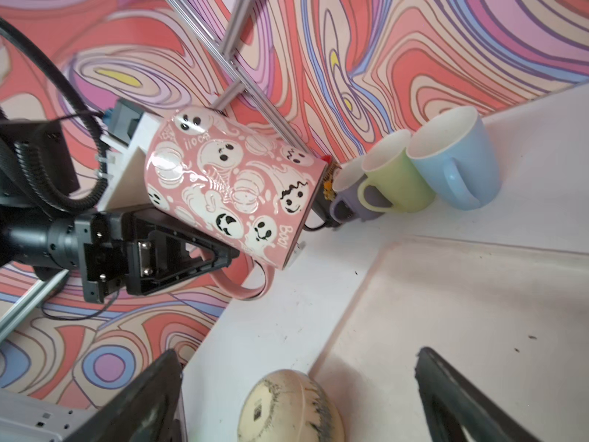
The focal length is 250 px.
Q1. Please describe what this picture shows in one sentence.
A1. A black robotic gripper holds a pink mug decorated with ghosts and pumpkins above a white surface, with three plain mugs and a shallow pale tray nearby and a colourful swirling pattern behind.

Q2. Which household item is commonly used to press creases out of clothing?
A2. A clothes iron

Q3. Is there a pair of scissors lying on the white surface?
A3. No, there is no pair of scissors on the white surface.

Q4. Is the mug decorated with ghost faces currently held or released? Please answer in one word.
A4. Held

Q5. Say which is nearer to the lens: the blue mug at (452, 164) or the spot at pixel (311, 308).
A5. The blue mug at (452, 164)

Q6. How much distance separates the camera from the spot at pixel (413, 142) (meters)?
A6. Approximately 0.336 m

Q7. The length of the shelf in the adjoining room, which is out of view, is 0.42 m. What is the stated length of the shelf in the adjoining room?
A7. 0.42 m

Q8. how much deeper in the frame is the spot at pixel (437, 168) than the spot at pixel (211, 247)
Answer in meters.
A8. Approximately 0.079 m

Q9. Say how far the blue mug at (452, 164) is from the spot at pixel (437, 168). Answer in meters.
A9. Approximately 0.024 m

